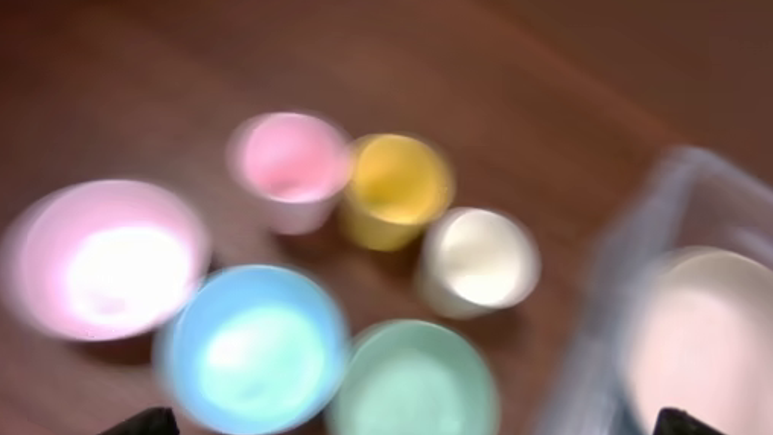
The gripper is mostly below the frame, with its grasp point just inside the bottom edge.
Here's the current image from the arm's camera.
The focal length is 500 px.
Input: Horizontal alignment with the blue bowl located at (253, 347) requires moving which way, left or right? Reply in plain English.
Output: From what I can see, left.
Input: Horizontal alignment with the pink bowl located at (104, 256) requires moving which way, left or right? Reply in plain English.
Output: From what I can see, left.
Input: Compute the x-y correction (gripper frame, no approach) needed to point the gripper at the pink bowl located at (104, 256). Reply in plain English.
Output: In the gripper frame, pointing the fingers straight at the pink bowl located at (104, 256) calls for a shift of 240 mm left and 90 mm down.
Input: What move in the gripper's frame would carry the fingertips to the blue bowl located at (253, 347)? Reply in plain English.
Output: It's 129 mm left, 158 mm down and 242 mm forward in the gripper's frame.
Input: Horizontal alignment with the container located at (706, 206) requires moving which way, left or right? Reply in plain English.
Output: From what I can see, right.
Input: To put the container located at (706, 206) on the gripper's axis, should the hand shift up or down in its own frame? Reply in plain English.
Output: In the gripper's frame, the vertical direction toward the container located at (706, 206) is down.
